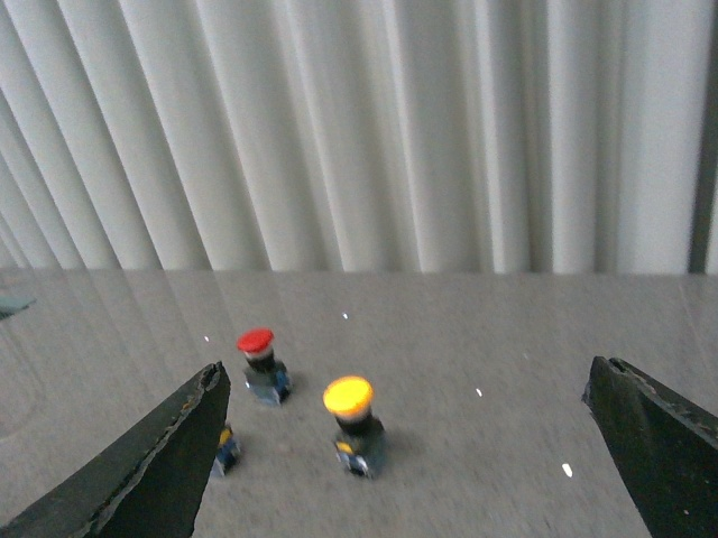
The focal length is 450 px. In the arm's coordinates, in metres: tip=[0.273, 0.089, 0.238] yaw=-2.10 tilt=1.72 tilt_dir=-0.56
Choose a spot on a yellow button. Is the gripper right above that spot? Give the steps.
Yellow button: pixel (356, 424)
Spot straight below the gripper: below the image
Error right in the image ≈ -0.046 m
Error up in the image ≈ 0.190 m
Image right, in the arm's axes = (cos(yaw), sin(yaw)) = (cos(-2.10), sin(-2.10)) = (-0.505, -0.863)
Image up, in the arm's axes = (-sin(yaw), cos(yaw)) = (0.863, -0.505)
Move = error right × image right + error up × image up = -0.046 × (-0.505, -0.863) + 0.190 × (0.863, -0.505) = (0.187, -0.056) m
Goal = tip + move = (0.273, 0.089) + (0.187, -0.056) = (0.460, 0.033) m
Length of the move = √(0.187² + (-0.056)²) = 0.195 m
Lined up (within 0.02 m)? 0.195 ≥ 0.02, so no
